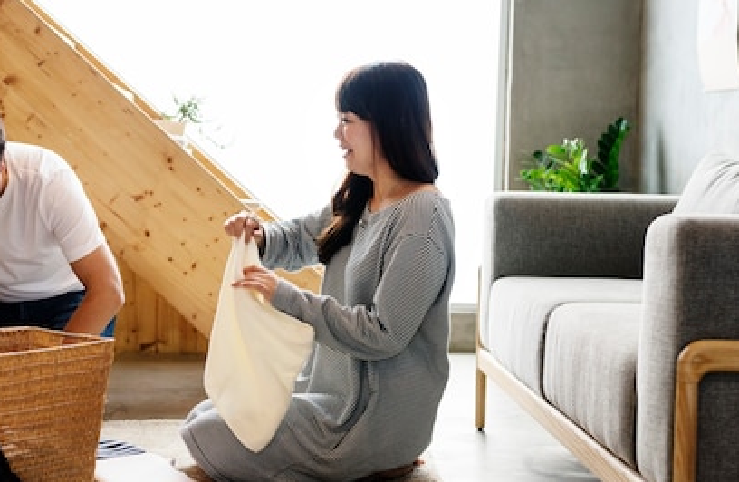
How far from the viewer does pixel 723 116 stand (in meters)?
4.60

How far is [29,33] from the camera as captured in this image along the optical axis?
425cm

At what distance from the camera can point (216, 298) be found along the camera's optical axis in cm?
434

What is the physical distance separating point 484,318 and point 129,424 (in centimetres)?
121

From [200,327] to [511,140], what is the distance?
190cm

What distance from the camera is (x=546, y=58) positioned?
5661 mm

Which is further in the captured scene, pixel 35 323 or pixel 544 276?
pixel 544 276

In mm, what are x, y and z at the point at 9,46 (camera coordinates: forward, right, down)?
(4262, -1234, -669)

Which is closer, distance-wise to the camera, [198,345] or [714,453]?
[714,453]

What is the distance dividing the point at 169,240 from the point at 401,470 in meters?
1.55

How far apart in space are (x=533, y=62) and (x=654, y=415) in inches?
141

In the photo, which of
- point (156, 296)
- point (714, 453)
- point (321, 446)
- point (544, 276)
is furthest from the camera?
point (156, 296)

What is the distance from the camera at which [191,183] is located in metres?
4.25

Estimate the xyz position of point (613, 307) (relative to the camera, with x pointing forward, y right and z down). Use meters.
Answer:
(3.08, 0.59, 0.16)

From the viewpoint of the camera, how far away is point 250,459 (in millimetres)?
2912

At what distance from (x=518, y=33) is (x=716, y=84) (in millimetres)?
1241

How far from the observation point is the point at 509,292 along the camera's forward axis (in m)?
3.71

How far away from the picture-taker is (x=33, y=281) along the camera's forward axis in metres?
3.39

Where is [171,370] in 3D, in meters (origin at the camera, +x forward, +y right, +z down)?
(4.96, -0.79, 0.52)

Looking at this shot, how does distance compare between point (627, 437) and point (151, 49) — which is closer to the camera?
point (627, 437)

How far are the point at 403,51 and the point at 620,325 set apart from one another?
3262 mm

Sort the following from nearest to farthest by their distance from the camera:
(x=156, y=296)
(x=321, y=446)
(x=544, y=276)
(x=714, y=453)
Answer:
(x=714, y=453) → (x=321, y=446) → (x=544, y=276) → (x=156, y=296)

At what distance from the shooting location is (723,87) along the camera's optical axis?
4543mm
